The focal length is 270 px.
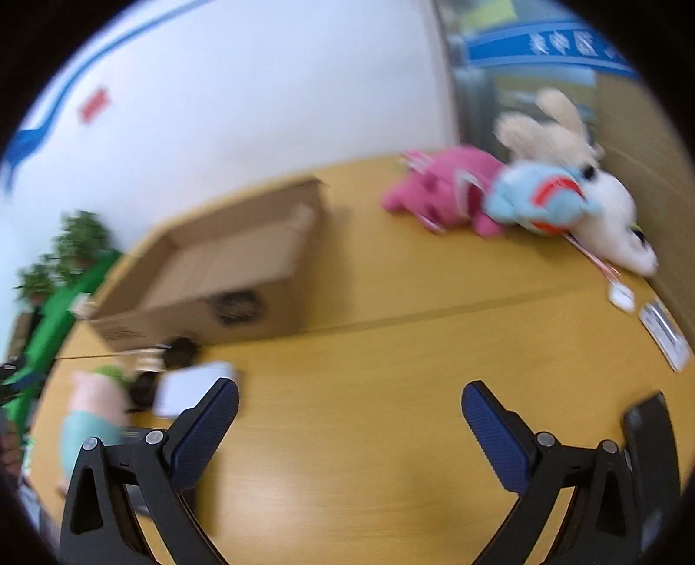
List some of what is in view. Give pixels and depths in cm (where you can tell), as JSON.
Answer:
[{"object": "blue plush", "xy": [534, 200], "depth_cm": 28.7}, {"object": "cream plush", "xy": [608, 208]}, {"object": "pink plush", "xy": [438, 191], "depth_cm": 38.3}]

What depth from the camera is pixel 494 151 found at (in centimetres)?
69.6

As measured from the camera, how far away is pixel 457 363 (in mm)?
247

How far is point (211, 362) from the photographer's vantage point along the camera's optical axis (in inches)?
12.36

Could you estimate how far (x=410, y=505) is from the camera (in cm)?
16.0

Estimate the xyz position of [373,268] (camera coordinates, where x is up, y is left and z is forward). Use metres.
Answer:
(0.048, -0.036, 0.389)

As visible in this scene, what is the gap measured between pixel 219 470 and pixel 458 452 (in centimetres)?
22.6

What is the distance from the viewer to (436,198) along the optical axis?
39.2 centimetres

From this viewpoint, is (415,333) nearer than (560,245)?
Yes

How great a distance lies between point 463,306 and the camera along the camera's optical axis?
30.0 cm

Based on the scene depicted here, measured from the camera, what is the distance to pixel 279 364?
0.29m

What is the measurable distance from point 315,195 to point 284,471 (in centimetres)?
49.0

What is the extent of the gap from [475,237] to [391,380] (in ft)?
0.94

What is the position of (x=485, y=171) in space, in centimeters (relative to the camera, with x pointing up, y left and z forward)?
(25.4, -26.7, 42.9)

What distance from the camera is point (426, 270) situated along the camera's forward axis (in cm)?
36.2

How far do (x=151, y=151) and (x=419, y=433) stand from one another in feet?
4.08

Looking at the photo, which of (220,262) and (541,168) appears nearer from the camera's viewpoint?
(541,168)

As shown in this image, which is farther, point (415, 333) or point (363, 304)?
point (363, 304)
